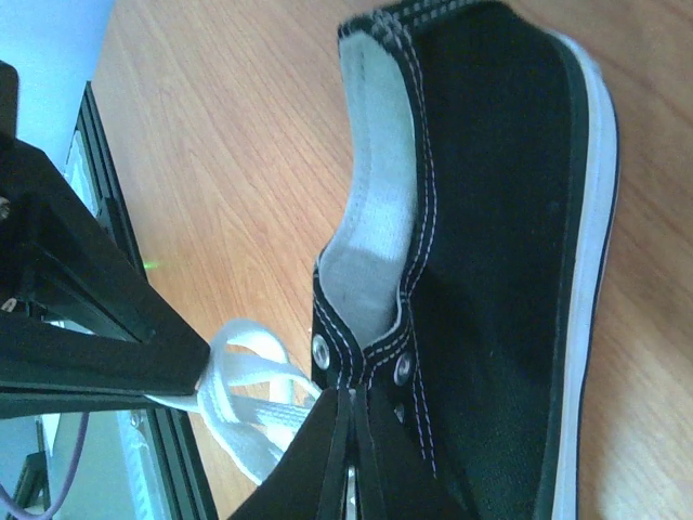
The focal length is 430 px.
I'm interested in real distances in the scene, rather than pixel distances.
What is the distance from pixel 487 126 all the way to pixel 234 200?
0.193 meters

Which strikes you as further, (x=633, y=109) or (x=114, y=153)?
(x=114, y=153)

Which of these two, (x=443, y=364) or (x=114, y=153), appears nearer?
(x=443, y=364)

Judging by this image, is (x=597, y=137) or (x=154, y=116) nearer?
(x=597, y=137)

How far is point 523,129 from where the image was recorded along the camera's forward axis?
105mm

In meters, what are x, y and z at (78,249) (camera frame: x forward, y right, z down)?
(0.113, -0.072, -0.003)

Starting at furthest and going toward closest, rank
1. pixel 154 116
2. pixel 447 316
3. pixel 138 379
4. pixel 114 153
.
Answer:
pixel 114 153
pixel 154 116
pixel 447 316
pixel 138 379

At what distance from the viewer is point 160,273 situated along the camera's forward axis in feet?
1.145

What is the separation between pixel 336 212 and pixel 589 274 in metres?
0.117

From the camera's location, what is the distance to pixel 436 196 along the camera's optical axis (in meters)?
0.118

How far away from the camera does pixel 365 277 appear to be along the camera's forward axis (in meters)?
0.129

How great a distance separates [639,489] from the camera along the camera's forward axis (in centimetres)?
11.4

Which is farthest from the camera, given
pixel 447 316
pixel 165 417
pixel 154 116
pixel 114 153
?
pixel 114 153

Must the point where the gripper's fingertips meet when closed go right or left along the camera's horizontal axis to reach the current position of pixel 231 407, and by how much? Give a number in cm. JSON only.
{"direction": "left", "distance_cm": 3.1}

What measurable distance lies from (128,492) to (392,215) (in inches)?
16.32

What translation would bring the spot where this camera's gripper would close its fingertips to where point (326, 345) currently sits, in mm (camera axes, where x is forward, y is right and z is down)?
(24, -7, -10)

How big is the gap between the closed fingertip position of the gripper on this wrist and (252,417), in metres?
0.033

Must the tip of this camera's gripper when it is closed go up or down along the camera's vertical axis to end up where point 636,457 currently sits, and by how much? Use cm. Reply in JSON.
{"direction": "down", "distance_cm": 2.0}

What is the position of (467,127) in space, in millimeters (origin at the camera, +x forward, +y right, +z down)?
(109, 31, -34)

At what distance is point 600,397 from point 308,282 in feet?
0.443

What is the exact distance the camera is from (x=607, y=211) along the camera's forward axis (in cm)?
10.9

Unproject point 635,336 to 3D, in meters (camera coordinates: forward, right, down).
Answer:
(0.115, 0.079, 0.021)

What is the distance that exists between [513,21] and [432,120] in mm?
31

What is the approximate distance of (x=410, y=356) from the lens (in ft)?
0.401

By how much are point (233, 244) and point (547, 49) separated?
20.8 cm

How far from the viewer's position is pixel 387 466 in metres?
0.061

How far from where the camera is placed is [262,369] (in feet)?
0.397
